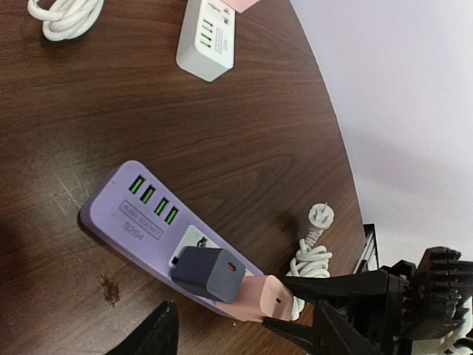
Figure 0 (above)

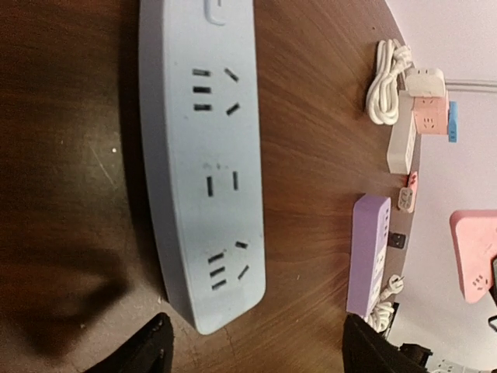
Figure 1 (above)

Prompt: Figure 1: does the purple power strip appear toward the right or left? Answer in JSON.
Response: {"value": "right"}

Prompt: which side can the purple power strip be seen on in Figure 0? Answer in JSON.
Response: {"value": "left"}

